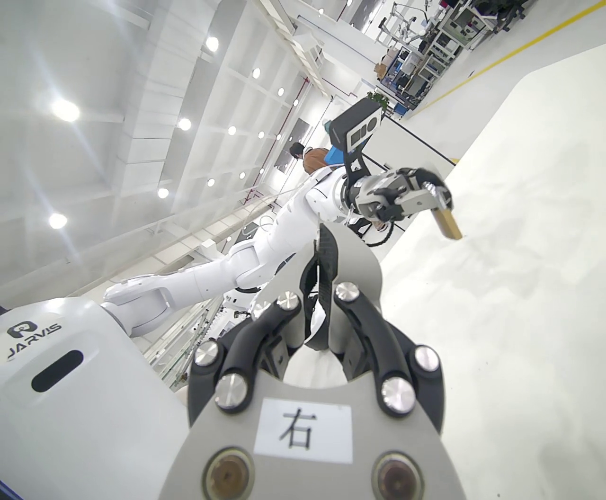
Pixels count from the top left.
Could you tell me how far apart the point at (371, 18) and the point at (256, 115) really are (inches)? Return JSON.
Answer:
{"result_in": 138.8}
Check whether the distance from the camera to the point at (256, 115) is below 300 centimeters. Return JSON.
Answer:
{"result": false}
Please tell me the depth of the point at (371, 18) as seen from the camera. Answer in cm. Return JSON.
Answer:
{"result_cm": 490.9}
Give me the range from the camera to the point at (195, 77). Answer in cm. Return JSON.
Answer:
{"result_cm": 321.5}
